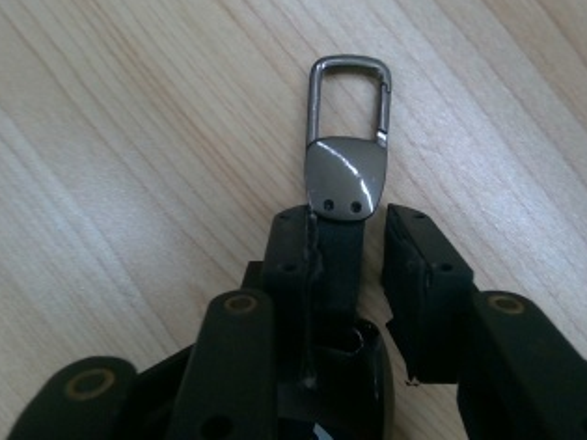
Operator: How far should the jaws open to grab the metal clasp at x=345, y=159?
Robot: 0.020m
